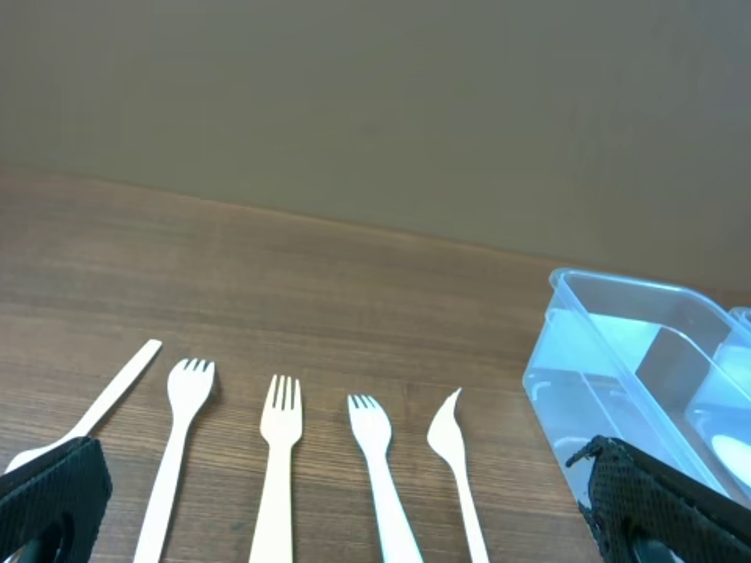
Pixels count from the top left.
Suppose a bug flipped the camera feed horizontally. Would the narrow handle at [276, 507] then show up to the left or right of the white spoon at [748, 462]?
1. right 2. left

1

Which gripper side, left or right, should face away from the white spoon at [748, 462] for a sideways push, as the camera sees it?
1. right 2. left

2

